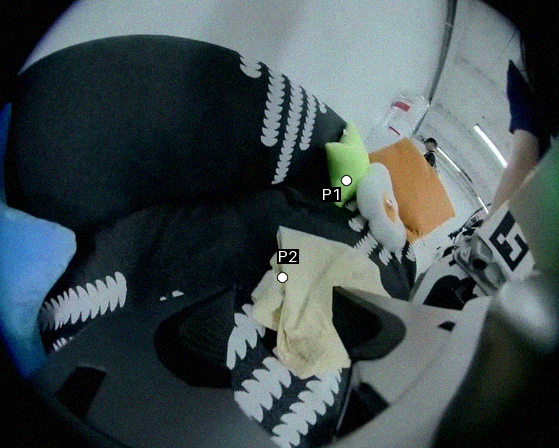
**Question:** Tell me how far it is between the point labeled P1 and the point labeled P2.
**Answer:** Estimated: 0.417 metres.

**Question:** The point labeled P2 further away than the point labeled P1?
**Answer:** no

